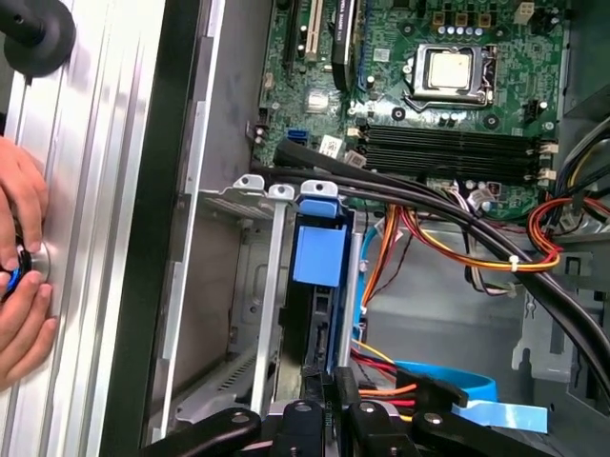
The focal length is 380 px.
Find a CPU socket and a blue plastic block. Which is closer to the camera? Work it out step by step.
CPU socket: at (452, 75), depth ≈ 30.9 cm
Blue plastic block: at (320, 247), depth ≈ 17.6 cm
Comparison: 17.6 < 30.9
Closer: blue plastic block
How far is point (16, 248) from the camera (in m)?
0.345
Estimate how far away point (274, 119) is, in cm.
33.0
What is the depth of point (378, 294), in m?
0.325
